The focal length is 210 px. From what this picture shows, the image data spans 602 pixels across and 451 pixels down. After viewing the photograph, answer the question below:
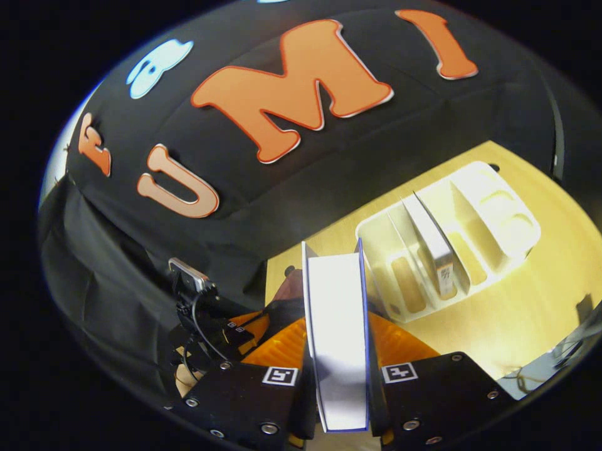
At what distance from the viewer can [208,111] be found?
1.102ft

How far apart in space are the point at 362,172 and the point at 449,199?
25.5cm

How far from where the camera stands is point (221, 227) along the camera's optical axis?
0.654 m

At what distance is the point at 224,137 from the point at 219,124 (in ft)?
0.132

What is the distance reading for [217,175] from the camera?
1.602 ft

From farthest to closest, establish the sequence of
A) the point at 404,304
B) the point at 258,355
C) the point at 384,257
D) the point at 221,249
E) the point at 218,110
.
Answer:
the point at 221,249
the point at 384,257
the point at 404,304
the point at 218,110
the point at 258,355

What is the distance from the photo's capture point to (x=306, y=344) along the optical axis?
0.098m

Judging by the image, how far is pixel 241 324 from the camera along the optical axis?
0.954ft

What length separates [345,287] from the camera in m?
0.115

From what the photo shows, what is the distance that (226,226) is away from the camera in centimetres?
65.6

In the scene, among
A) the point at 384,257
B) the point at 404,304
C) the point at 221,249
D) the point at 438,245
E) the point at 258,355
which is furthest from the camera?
the point at 221,249

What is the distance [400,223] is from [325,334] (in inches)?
15.93

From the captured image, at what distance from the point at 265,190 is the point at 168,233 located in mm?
388

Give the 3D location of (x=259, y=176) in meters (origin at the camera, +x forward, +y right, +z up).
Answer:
(0.512, -0.113, 0.146)

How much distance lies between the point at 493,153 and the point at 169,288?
4.723 ft

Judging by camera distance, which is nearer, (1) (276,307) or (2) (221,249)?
(1) (276,307)

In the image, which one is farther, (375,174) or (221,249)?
(221,249)

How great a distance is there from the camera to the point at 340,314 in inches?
4.20

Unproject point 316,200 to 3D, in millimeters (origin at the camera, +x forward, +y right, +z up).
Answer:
(617, 48, 89)

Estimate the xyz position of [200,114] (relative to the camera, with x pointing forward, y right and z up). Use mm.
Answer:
(337, -232, 272)

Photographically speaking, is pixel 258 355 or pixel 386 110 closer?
pixel 258 355

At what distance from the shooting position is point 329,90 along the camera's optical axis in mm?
326

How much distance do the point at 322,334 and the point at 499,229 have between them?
15.28 inches
